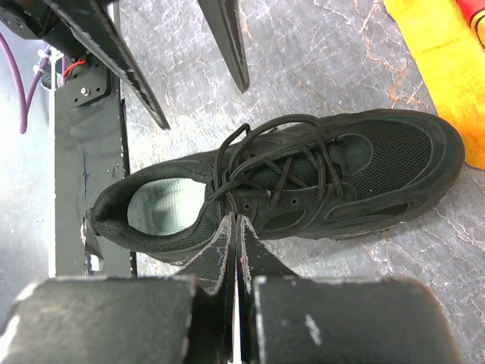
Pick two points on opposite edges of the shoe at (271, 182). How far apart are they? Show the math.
Real size ~ 25.8 cm
Opposite edges: (92, 208), (464, 155)
Apparent size = sqrt((464 - 92)**2 + (208 - 155)**2) = 376 px
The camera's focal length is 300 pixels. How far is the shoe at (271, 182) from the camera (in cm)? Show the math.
Depth = focal length * real size / apparent size = 300 * 25.8 / 376 = 20.6 cm
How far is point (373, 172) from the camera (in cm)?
19.4
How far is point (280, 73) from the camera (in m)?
0.32
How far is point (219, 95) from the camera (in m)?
0.34
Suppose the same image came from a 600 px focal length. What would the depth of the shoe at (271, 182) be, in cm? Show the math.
Depth = focal length * real size / apparent size = 600 * 25.8 / 376 = 41.2 cm
